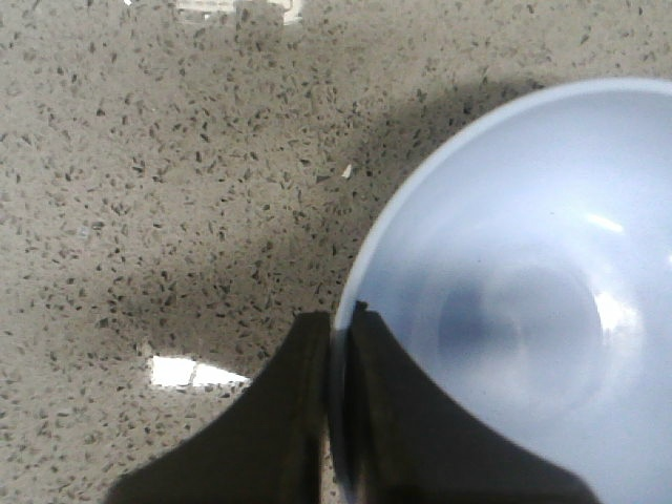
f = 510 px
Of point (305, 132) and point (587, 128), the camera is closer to point (587, 128).
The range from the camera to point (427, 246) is 0.15 m.
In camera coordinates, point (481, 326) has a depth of 0.17 m.
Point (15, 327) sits 0.16 m from the camera.
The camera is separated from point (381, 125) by 0.17 m.
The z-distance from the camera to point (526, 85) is 0.17 m.
